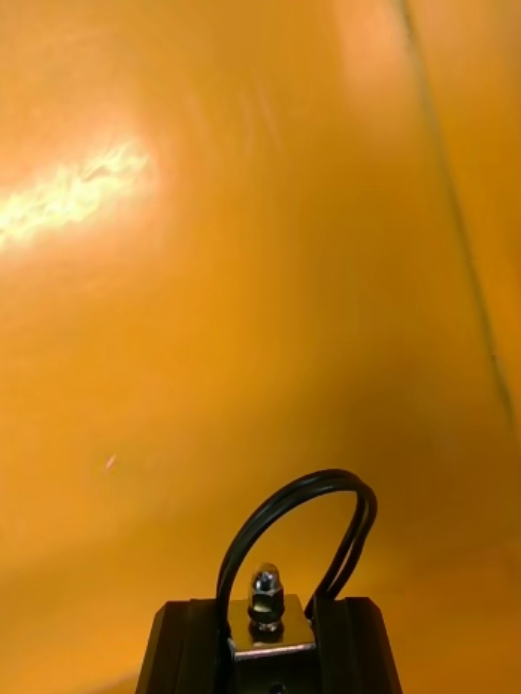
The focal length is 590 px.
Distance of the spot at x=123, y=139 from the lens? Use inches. about 6.0 in
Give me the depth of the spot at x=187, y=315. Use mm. about 165 mm
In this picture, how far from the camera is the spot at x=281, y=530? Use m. about 0.184 m
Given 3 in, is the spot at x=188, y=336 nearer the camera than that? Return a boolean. false
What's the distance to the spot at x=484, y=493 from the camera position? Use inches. about 7.4 in
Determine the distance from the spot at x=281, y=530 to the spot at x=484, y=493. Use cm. about 6.6 cm
